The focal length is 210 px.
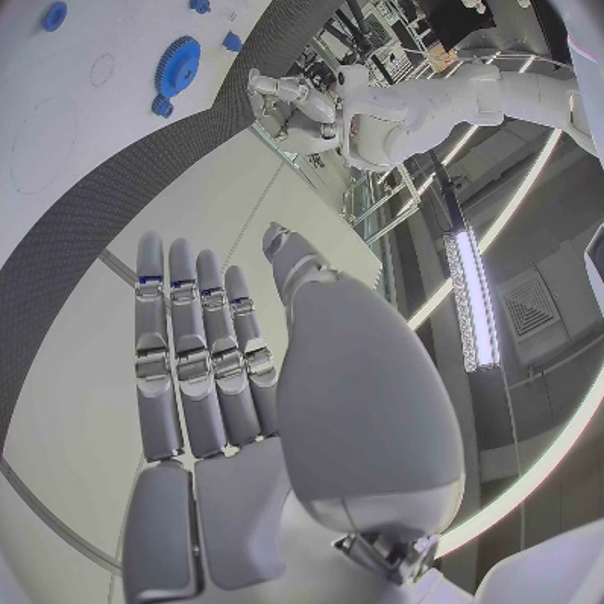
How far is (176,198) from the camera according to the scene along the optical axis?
996 mm

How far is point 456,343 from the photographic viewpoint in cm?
188.9

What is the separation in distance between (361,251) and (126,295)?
4.900 ft

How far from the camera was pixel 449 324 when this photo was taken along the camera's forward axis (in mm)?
2022

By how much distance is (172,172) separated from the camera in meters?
0.312

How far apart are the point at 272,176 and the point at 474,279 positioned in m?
1.209

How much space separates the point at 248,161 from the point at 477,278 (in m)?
1.320

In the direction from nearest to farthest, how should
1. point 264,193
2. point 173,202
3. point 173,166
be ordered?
1. point 173,166
2. point 173,202
3. point 264,193

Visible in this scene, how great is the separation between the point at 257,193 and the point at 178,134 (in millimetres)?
1074

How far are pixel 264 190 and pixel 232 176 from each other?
0.717 ft

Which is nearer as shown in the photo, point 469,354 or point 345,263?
point 469,354

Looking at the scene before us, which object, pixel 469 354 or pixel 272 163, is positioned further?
pixel 272 163

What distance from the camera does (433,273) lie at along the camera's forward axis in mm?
2348

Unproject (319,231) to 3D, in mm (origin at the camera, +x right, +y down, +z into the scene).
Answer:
(119, -387, 1384)

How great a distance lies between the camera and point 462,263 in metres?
0.561

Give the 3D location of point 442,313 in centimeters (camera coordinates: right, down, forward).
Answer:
(168.5, 9.4, 214.7)

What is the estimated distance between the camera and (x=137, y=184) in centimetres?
22.5

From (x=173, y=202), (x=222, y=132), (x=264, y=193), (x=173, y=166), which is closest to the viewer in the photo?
(x=173, y=166)

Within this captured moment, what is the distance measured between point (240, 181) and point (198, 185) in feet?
0.889

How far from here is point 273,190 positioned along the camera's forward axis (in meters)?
1.282

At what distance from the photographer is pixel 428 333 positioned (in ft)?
7.433

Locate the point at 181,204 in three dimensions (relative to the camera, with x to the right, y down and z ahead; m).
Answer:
(-0.686, -0.455, 1.017)

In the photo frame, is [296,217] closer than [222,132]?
No
